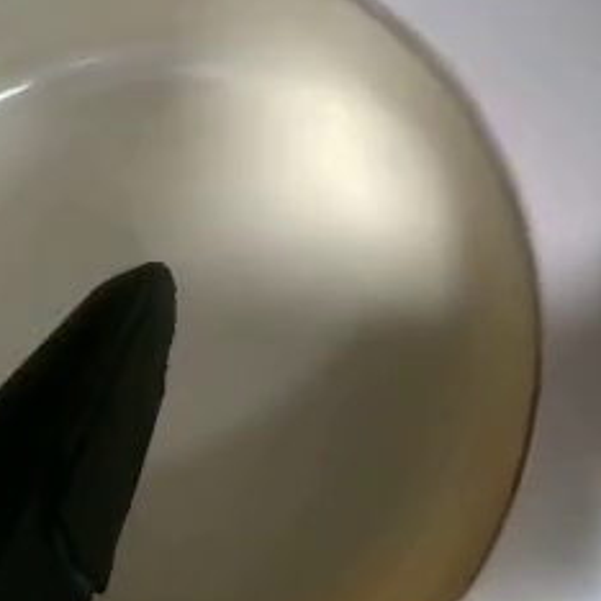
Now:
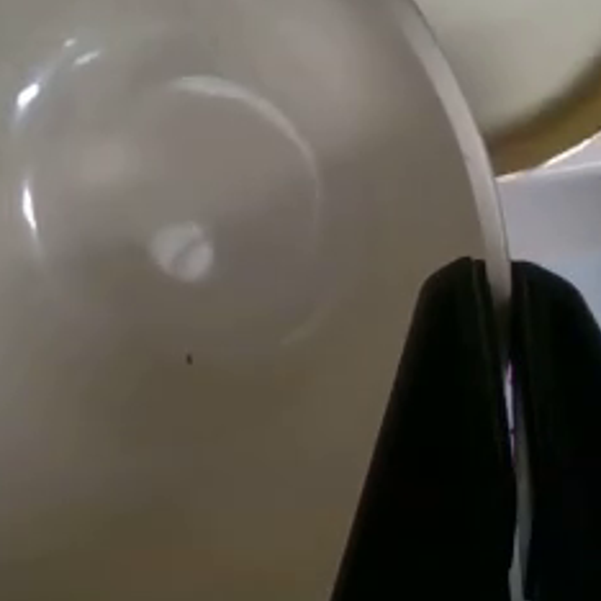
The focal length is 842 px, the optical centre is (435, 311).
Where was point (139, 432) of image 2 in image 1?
out of view
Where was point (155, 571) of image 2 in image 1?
out of view
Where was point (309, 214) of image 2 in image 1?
out of view
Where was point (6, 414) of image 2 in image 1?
out of view
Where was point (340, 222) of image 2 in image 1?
out of view
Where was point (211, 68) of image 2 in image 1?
out of view
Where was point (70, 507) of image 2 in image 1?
out of view
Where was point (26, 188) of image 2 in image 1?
out of view
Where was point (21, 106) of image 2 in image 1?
out of view
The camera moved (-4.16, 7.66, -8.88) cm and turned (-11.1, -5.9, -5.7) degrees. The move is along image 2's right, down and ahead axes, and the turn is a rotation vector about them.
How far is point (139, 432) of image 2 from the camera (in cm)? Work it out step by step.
Same point in image 1: out of view, so can't triangulate
Estimated depth ≈ 18.2 cm
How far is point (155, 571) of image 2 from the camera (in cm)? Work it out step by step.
Same point in image 1: out of view, so can't triangulate
Estimated depth ≈ 16.3 cm
